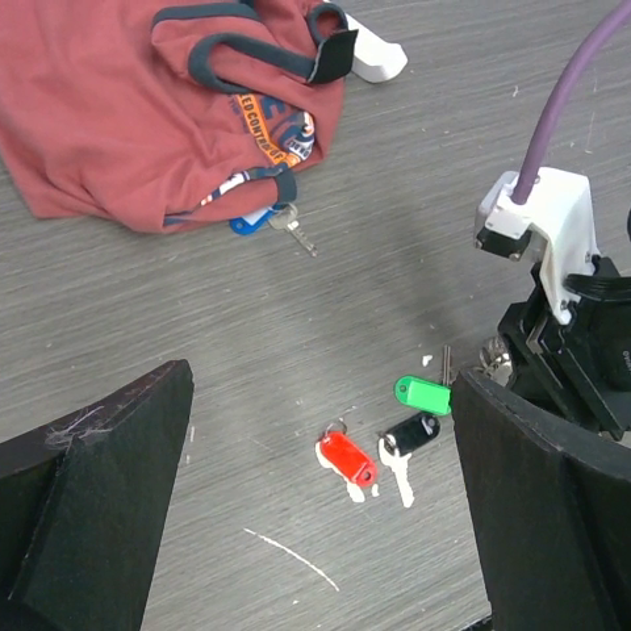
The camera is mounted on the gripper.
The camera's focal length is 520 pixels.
<question>how much further forward from the gripper tips to the blue-tagged key @ column 246, row 224</question>
<answer>Moving straight along its axis, the tool tip reaches the level of the blue-tagged key @ column 246, row 224 after 223 millimetres.</answer>
<question>Horizontal alignment with the red-tagged key @ column 341, row 452 requires moving which way, left or right?</question>
<answer>Relative to the end effector, the red-tagged key @ column 341, row 452 falls on the right.</answer>
<question>Estimate the camera's range to the red cloth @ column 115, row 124.</question>
<answer>From where the picture was taken, the red cloth is about 358 millimetres away.</answer>
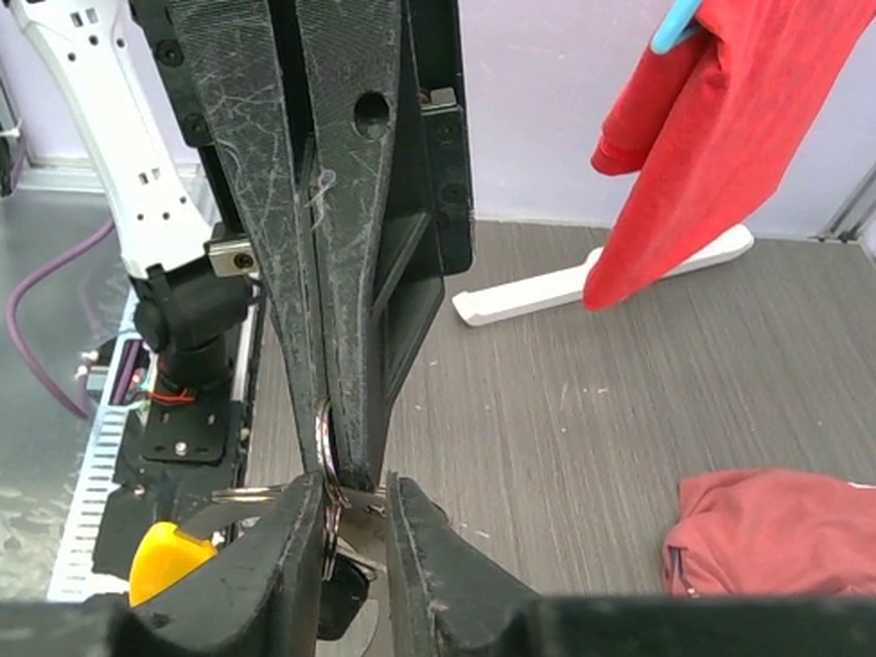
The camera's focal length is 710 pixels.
<question>how much further forward from the gripper tips to the red cloth @ column 709, row 119</question>
<answer>Moving straight along its axis, the tool tip reaches the level of the red cloth @ column 709, row 119 after 309 millimetres.</answer>
<question>Horizontal alignment with the red cloth @ column 709, row 119 requires moving which way, left or right?</question>
<answer>Relative to the end effector, the red cloth @ column 709, row 119 falls on the right.</answer>
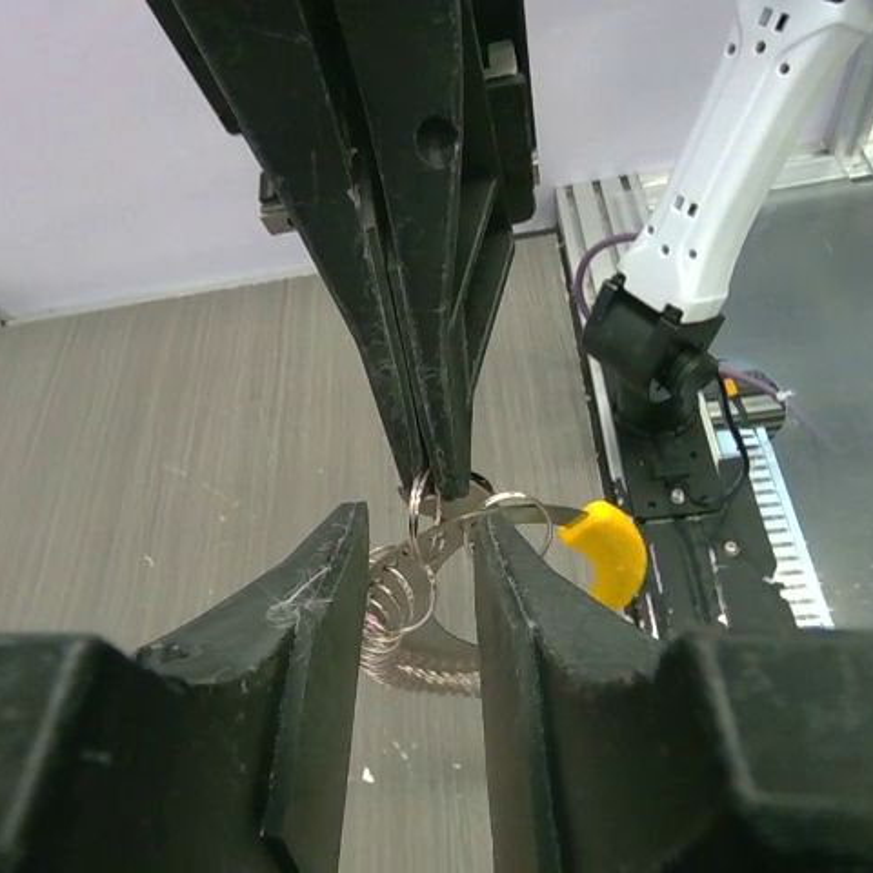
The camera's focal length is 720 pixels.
<question>how much further forward from the gripper tips to the yellow-capped key</question>
<answer>Moving straight along its axis, the tool tip reaches the level of the yellow-capped key after 26 millimetres.</answer>
<question>Horizontal alignment with the yellow-capped key requires moving which way, left or right?</question>
<answer>Relative to the end effector, the yellow-capped key falls on the right.</answer>
